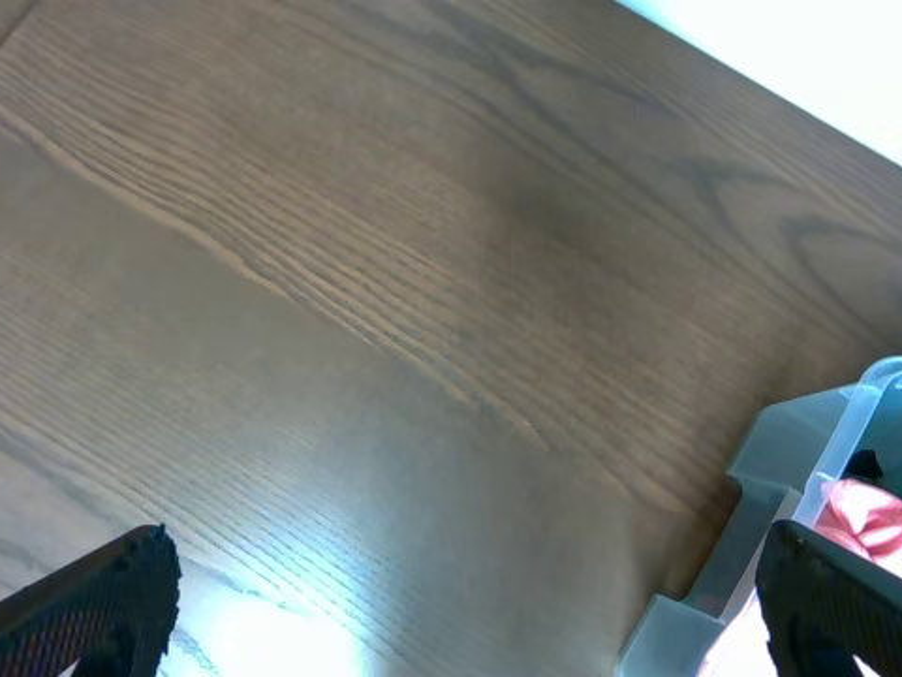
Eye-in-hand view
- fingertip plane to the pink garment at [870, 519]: 19 cm
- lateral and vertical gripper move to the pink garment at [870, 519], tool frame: right by 23 cm, down by 17 cm
